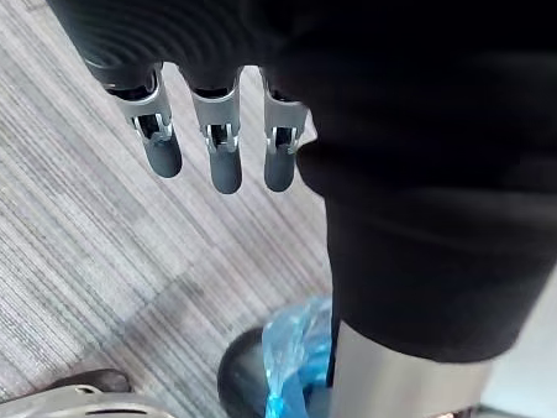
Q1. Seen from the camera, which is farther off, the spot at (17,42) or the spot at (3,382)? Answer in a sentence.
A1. That would be the spot at (17,42).

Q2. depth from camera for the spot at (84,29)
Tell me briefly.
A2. Roughly 0.08 metres from the viewpoint.

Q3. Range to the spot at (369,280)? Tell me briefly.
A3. 0.06 metres or so.

